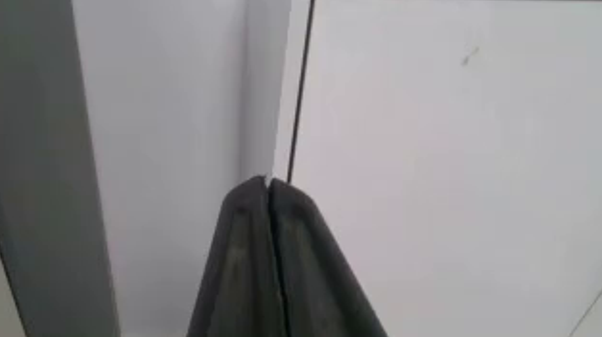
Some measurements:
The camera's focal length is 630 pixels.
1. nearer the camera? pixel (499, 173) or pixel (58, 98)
pixel (499, 173)
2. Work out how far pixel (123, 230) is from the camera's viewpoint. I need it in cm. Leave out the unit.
63.6
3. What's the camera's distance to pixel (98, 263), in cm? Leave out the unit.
59.6
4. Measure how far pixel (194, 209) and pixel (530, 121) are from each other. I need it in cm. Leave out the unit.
38.0
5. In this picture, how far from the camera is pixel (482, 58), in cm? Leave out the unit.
29.9
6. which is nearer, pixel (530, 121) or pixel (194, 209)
pixel (530, 121)
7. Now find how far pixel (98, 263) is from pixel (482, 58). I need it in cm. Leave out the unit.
43.3
